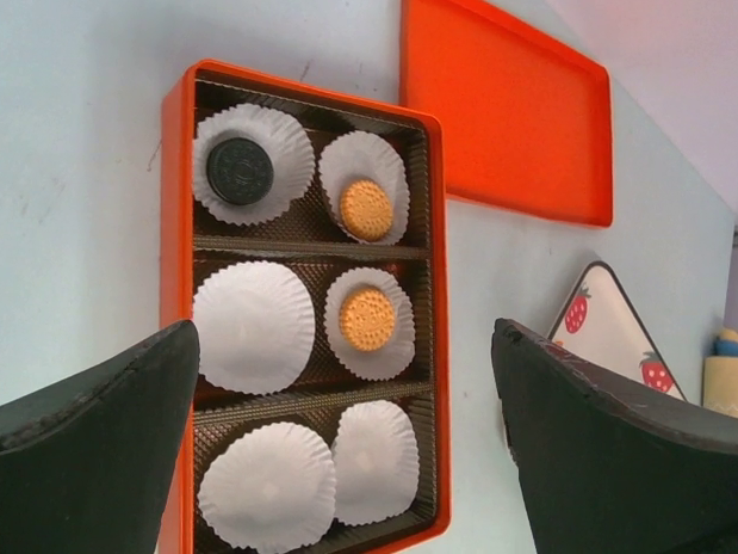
(1) In a 1x2 grid whose cells are indexed by increasing x, which cell contains the orange box @ [200, 242], column 1 or column 0?
Solution: column 0
(2) To back away from the dark disc, should the gripper move toward the right or left side of the image?
Solution: right
(3) With sorted(objs, key=lambda o: o.x), would the strawberry-print tray @ [597, 330] appear before or after a detection at the image's centre column?
Solution: after
